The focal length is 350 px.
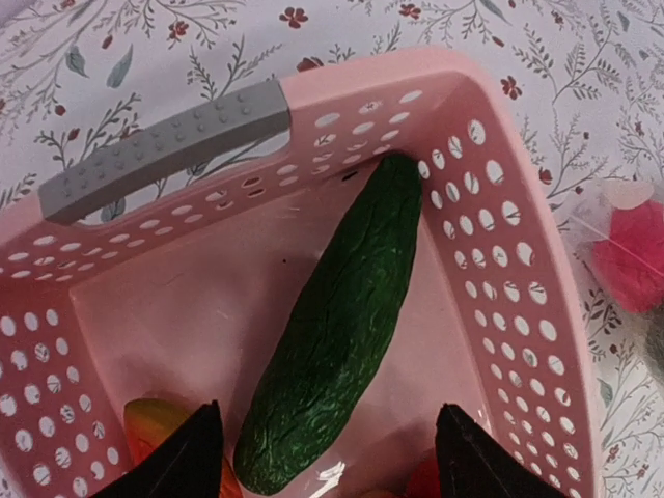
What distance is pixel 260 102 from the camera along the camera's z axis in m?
0.09

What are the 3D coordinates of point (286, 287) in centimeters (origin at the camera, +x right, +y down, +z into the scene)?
(-2.0, 2.1, 16.5)

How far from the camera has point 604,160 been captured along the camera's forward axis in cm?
19.6

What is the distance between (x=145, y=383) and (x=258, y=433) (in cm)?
7.0

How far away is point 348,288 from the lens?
13.2 centimetres

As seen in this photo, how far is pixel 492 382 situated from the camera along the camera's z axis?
0.522 ft

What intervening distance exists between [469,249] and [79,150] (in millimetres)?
209

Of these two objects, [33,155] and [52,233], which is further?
[33,155]

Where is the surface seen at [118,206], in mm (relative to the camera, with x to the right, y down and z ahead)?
(-110, -20, 163)

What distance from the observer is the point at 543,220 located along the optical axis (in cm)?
9.5

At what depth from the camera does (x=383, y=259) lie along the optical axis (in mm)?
134

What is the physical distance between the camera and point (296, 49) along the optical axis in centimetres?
17.8

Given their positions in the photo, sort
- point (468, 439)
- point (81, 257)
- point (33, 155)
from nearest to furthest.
point (468, 439)
point (81, 257)
point (33, 155)

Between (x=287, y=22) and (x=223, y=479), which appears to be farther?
(x=287, y=22)

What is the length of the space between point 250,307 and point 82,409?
10.1cm

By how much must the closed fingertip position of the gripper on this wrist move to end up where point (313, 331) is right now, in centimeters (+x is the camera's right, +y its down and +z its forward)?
(-0.6, -1.9, 3.7)

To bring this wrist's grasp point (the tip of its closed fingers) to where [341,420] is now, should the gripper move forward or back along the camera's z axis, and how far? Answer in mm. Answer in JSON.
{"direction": "forward", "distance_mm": 40}

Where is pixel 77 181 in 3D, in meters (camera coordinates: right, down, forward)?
(-0.072, -0.018, 0.083)

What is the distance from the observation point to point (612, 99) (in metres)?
0.20

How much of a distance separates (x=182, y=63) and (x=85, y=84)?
0.213 ft

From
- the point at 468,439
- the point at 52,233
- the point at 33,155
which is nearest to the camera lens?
the point at 468,439

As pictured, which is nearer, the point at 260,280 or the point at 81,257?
the point at 81,257

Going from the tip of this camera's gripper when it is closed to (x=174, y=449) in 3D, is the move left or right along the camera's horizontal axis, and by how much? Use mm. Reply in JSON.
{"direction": "left", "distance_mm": 36}

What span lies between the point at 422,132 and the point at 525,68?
0.13 m

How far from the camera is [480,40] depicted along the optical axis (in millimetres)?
192

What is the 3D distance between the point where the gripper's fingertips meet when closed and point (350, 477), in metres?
0.10

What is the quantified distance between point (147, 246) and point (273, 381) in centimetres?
8.6
